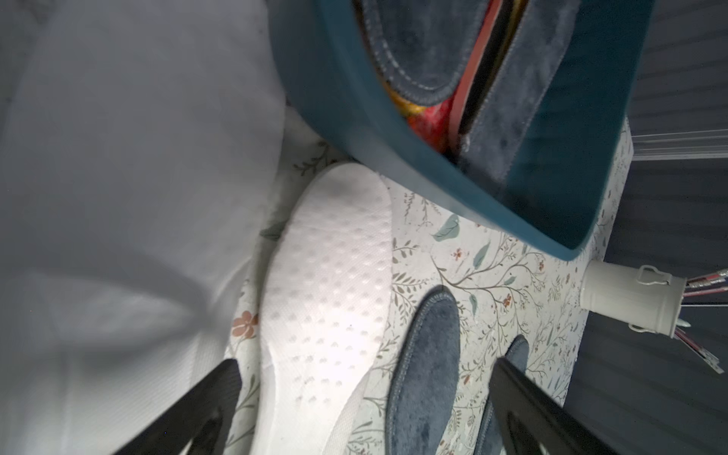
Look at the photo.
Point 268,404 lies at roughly 13 cm from the camera.
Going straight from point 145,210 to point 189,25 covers 6 cm.
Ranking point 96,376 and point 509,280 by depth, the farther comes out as point 509,280.
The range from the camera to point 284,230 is 12 cm.
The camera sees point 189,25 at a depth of 9 cm.
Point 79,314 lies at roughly 8 cm from the camera.
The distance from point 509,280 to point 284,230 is 26 cm.
